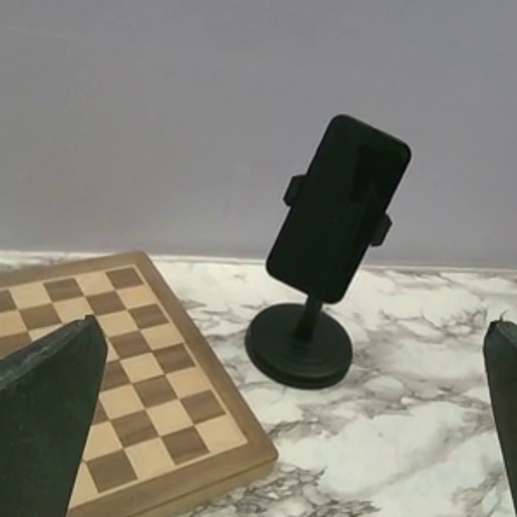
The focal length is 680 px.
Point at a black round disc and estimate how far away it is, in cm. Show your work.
Location: (319, 362)
Endpoints: (246, 346), (351, 346)
Span in the image = 351 - 246 = 105 px
True span ≈ 11.0 cm
Depth = focal length · true span / span in the image = 680 · 11.0 / 105 = 71.2 cm
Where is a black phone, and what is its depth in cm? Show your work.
Location: (341, 197)
Endpoints: (296, 289), (376, 130)
Span in the image = √((376 - 296)² + (289 - 130)²) = 178 px
True span ≈ 14.5 cm
Depth = focal length · true span / span in the image = 680 · 14.5 / 178 = 55.4 cm
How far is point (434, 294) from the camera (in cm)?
84.7
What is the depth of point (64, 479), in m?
0.128
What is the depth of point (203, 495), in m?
0.530
